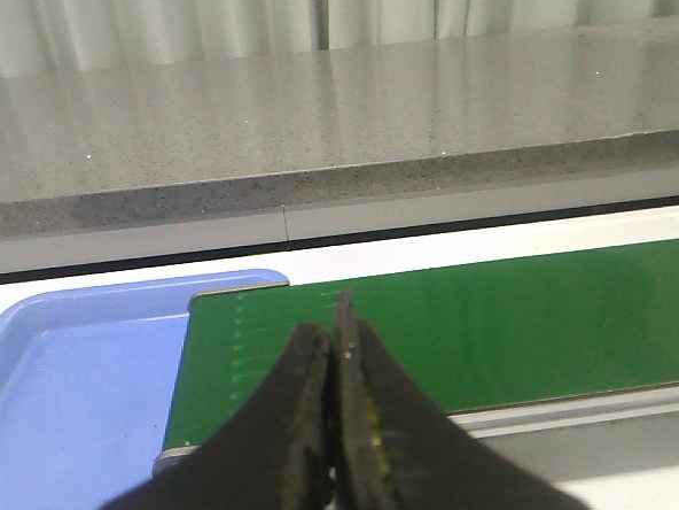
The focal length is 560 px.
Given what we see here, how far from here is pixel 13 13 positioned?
3.006 feet

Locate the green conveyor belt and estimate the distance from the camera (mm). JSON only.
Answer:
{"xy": [457, 324], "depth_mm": 387}

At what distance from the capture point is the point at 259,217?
0.58 m

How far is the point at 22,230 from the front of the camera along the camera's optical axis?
1.828ft

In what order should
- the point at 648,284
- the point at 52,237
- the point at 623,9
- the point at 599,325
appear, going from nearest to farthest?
1. the point at 599,325
2. the point at 648,284
3. the point at 52,237
4. the point at 623,9

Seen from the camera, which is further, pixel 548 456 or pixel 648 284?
pixel 648 284

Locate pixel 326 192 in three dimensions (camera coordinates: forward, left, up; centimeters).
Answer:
(57.6, 1.4, 6.4)

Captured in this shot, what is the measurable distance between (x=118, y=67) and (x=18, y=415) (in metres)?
0.71

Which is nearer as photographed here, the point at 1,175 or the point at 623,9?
the point at 1,175

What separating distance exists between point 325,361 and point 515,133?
57.7cm

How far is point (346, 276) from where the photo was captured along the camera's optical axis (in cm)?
55.9

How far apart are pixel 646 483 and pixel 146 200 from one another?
0.47 m

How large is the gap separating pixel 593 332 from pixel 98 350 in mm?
383

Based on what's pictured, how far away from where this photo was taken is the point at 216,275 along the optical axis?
0.52 metres

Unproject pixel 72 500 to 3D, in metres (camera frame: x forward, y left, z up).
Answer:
(0.360, 0.166, -0.152)

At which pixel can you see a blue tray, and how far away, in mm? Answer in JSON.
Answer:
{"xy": [68, 393], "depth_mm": 439}

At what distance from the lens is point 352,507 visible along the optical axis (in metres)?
0.07

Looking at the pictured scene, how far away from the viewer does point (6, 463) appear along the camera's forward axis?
1.265 feet

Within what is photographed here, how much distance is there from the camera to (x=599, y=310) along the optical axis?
390 mm
